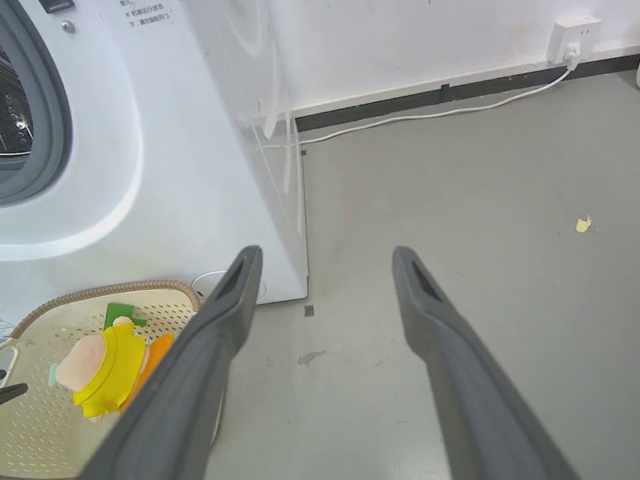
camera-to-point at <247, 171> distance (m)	0.334
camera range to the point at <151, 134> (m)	0.294
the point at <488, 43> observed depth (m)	0.751
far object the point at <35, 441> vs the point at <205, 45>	point at <35, 441>
